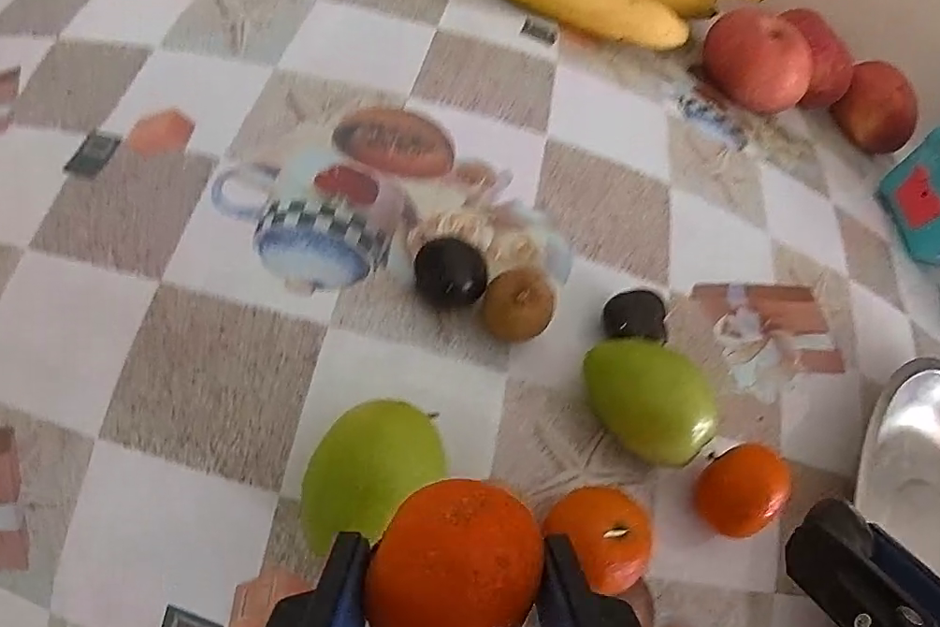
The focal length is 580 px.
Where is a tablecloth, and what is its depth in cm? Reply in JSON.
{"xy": [211, 392], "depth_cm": 18.2}
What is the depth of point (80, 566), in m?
0.152
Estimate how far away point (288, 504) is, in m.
0.176
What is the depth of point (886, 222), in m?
0.315
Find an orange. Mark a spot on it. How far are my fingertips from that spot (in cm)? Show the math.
Where the fingertips would meet: pixel (444, 546), depth ≈ 13.1 cm
Orange: pixel (454, 575), depth ≈ 9.8 cm
Ahead = object depth − fingertip depth = 9.8 − 13.1 = -3.3 cm
Right of the fingertips ≈ 0.2 cm
Down from the fingertips ≈ -0.3 cm
Straight-line distance = √(ahead² + right² + down²) = √((-3.3)² + 0.2² + (-0.3)²) = 3.3 cm
